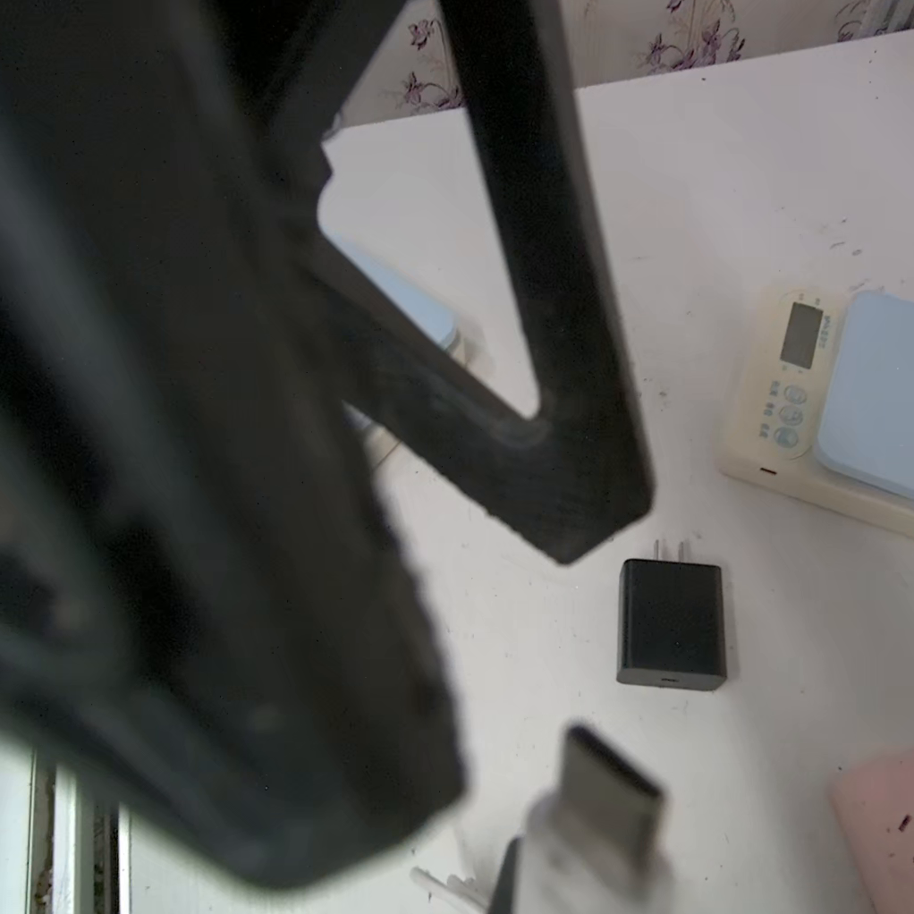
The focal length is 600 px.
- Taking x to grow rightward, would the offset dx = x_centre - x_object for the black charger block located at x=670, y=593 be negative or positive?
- Negative.
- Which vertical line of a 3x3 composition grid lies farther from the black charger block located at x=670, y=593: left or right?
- Left.
